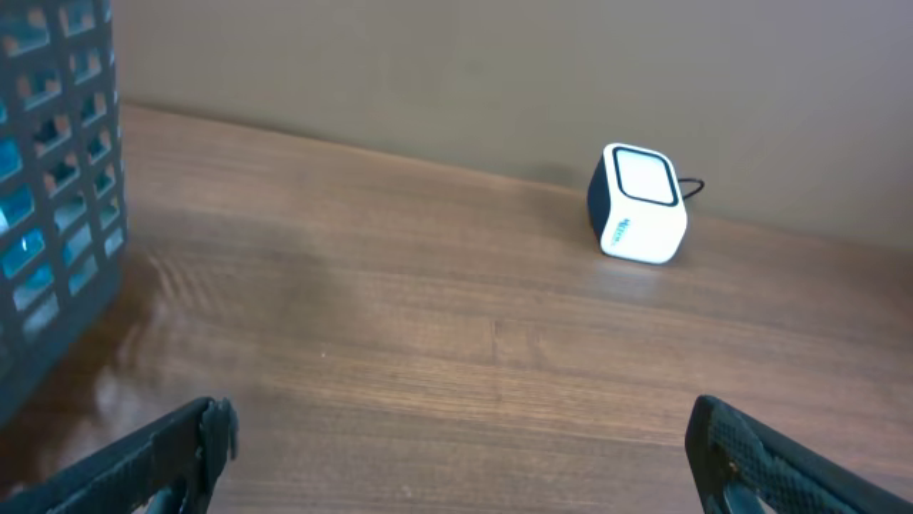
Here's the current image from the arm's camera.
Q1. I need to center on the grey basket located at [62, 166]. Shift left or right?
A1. Left

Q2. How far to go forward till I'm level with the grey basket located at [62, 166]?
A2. 17.3 cm

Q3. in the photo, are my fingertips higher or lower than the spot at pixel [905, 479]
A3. Higher

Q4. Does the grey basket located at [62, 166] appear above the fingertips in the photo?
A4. Yes

